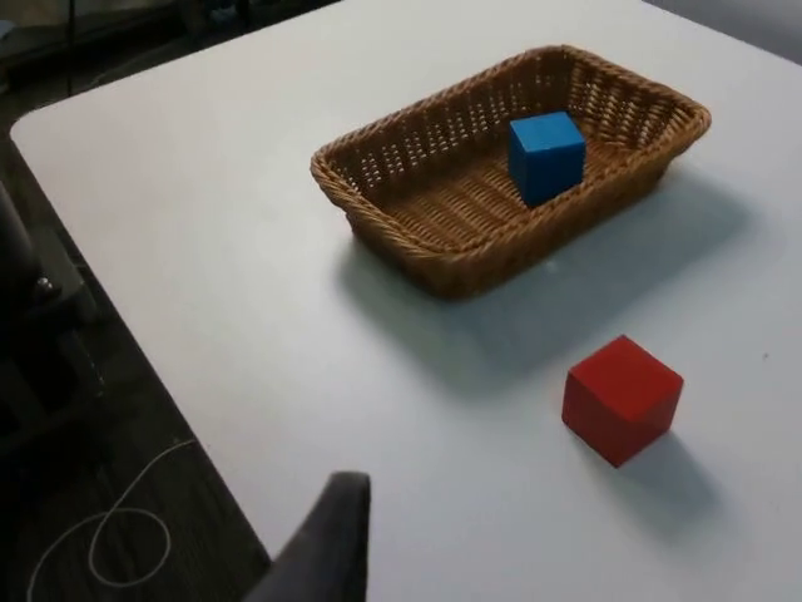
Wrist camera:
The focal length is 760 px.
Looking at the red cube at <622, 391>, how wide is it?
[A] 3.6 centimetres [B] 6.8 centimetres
[B]
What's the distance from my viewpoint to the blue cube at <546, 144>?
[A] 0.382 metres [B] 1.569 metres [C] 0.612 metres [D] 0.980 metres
[C]
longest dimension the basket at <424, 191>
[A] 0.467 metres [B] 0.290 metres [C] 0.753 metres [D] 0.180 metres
[B]
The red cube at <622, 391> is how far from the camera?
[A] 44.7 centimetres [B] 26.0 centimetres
[A]
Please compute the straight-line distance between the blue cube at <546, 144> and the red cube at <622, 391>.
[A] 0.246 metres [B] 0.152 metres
[A]
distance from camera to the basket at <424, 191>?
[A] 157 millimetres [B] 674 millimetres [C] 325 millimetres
[B]
